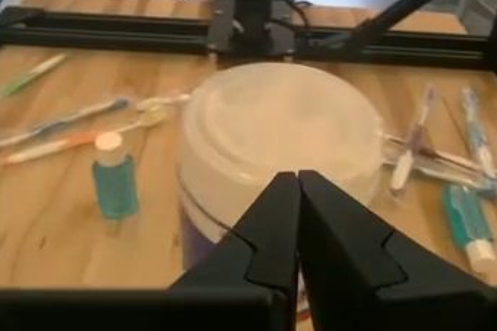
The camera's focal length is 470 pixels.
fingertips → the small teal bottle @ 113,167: 32.1 centimeters
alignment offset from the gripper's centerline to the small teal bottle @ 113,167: left 13.3 centimeters / down 13.0 centimeters
